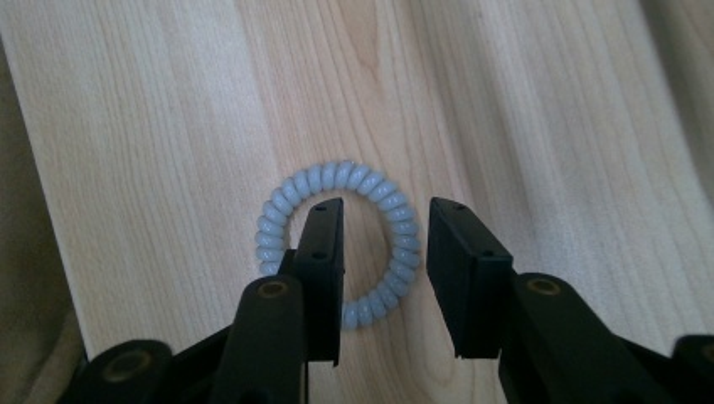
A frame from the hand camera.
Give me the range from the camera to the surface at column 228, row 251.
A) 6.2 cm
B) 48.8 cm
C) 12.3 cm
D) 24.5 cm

C) 12.3 cm

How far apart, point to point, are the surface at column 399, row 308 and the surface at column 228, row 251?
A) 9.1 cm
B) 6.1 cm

B) 6.1 cm

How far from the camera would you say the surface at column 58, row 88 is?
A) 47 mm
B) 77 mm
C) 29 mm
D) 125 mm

D) 125 mm

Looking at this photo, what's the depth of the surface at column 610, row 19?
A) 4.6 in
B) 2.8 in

A) 4.6 in

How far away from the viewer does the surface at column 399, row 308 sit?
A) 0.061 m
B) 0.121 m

B) 0.121 m

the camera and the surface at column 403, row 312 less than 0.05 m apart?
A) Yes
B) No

B) No

